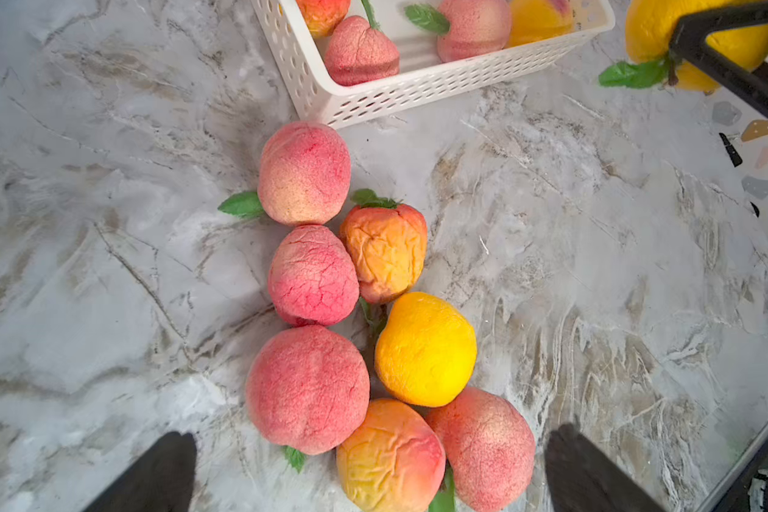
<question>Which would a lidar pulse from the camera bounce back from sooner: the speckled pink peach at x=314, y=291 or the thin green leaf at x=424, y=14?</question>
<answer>The speckled pink peach.</answer>
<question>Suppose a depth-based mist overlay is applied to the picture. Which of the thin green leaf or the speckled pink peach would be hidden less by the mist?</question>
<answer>The speckled pink peach.</answer>
